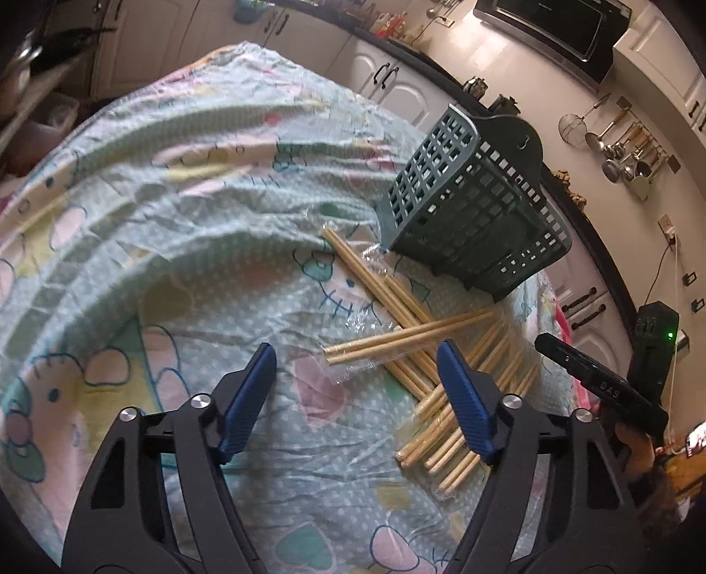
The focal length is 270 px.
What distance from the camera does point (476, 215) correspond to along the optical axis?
7.57 inches

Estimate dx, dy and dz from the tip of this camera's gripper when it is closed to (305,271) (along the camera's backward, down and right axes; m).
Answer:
(-0.033, -0.041, -0.029)

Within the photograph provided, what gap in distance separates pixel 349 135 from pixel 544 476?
46.8cm

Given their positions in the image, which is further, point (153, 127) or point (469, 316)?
point (469, 316)

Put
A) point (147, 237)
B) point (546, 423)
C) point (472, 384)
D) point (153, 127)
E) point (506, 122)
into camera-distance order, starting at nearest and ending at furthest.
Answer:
point (546, 423) < point (472, 384) < point (147, 237) < point (153, 127) < point (506, 122)

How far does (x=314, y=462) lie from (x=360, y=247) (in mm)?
146

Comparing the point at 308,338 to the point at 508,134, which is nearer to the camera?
the point at 308,338

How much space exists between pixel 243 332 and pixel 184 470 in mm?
83

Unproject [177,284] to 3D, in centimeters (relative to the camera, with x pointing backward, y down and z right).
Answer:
(-11.4, 0.2, -8.6)

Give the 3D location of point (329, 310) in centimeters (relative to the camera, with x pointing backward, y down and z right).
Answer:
(-15.9, 1.7, -1.3)

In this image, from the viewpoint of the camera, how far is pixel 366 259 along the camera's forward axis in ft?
0.648

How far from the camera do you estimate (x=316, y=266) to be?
17.1cm

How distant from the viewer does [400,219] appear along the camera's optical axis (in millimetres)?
216

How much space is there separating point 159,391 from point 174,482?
0.131ft

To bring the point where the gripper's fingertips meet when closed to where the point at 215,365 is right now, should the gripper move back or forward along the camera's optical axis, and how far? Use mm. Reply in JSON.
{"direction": "back", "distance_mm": 23}

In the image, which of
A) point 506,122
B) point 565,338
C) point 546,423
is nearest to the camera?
point 546,423

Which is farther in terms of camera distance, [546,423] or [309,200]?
[309,200]

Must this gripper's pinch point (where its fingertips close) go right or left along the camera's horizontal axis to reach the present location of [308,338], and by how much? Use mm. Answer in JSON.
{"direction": "left", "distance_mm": 23}

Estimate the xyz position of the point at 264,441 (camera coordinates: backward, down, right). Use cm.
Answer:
(-10.0, 7.0, -3.9)

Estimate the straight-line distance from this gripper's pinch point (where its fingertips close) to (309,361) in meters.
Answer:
0.023

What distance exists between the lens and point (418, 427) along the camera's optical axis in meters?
0.135

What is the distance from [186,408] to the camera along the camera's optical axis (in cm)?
6.6

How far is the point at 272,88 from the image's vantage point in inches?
11.88

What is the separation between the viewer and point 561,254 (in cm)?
22.3

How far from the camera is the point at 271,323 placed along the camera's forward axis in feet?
0.438

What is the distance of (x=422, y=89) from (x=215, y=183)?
3.363 ft

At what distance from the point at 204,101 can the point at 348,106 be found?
0.878 ft
